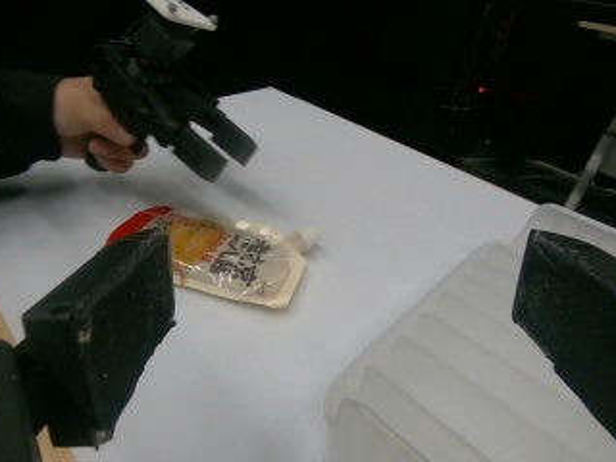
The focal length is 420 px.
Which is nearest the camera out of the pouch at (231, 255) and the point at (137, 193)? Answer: The pouch at (231, 255)
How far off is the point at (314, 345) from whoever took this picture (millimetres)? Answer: 295 mm
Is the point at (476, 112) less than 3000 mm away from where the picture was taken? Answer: Yes
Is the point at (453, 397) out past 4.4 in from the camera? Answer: Yes
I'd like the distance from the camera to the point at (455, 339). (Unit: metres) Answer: 0.25 m
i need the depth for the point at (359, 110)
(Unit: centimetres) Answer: 177 cm
